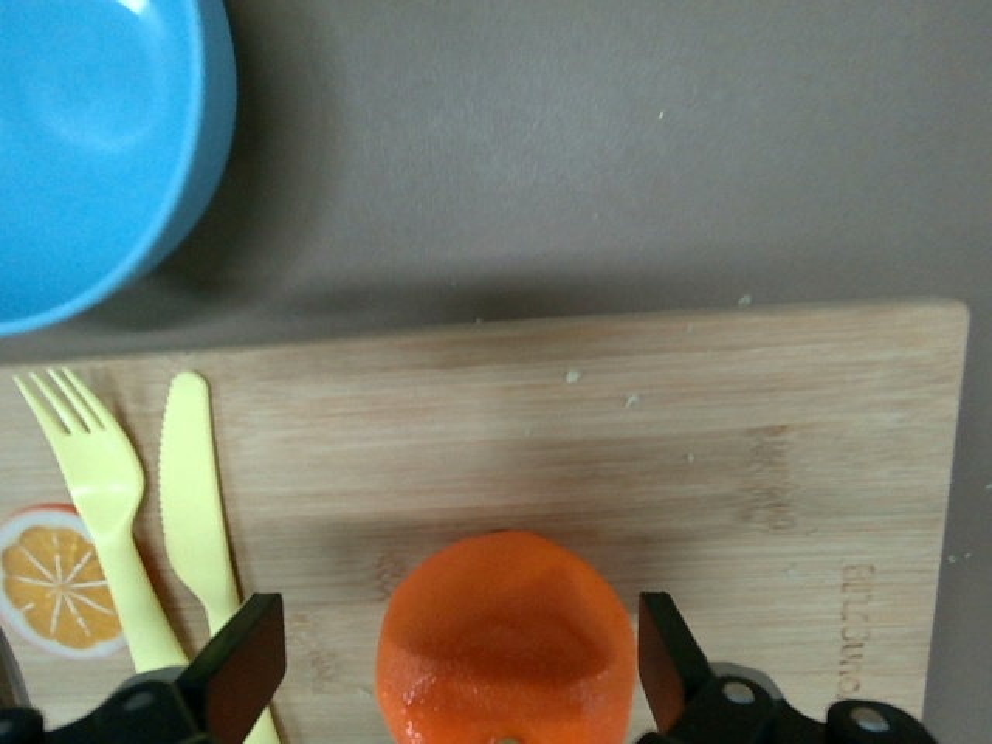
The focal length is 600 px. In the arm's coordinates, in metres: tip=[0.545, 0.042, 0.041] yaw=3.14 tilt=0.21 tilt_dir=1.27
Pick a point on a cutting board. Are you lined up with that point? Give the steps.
Cutting board: pixel (746, 464)
Going straight down, the gripper lands at: (463, 606)
Offset right in the image ~ 0.085 m
Offset up in the image ~ 0.026 m
Image right, in the arm's axes = (cos(yaw), sin(yaw)) = (cos(3.14), sin(3.14)) = (-1.000, 0.002)
Image up, in the arm's axes = (-sin(yaw), cos(yaw)) = (-0.002, -1.000)
Move = offset right * image right + offset up * image up = 0.085 * (-1.000, 0.002) + 0.026 * (-0.002, -1.000) = (-0.085, -0.026) m
New position = tip + move = (0.545, 0.042) + (-0.085, -0.026) = (0.460, 0.016) m
Distance to move = sqrt((-0.085)**2 + (-0.026)**2) = 0.089 m
Lined up (within 0.02 m)? 0.089 >= 0.02, so no
